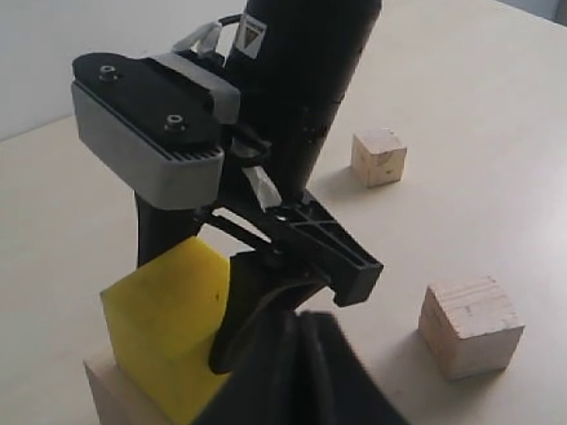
Question: How wide does the hand have to open to take the small cube near (470, 327)?
Answer: My estimate is 7.0 cm.

Question: Need depth of the small cube near (470, 327) from the camera.
Answer: Estimated at 42.9 cm.

